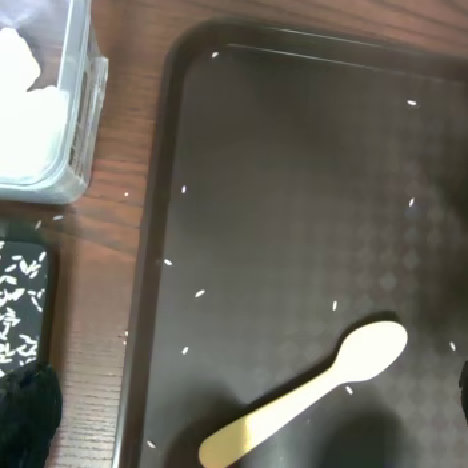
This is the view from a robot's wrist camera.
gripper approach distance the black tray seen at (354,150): 24.9 cm
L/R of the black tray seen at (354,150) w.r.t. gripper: Right
